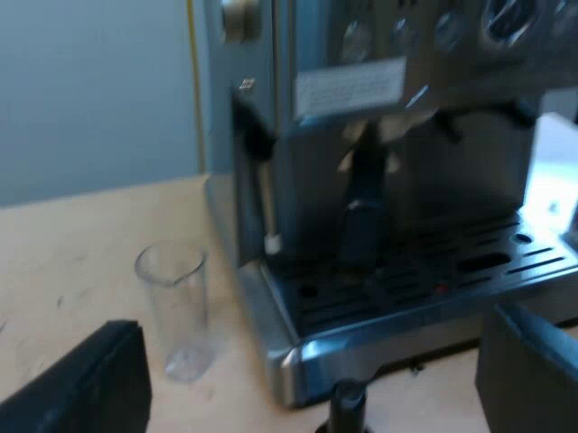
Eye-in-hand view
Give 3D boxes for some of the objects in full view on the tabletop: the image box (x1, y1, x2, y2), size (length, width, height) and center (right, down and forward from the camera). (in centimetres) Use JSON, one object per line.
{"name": "clear drinking glass", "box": [135, 241, 212, 382], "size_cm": [4.9, 4.7, 11.3], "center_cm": [-8.8, 8.0, 44.4]}

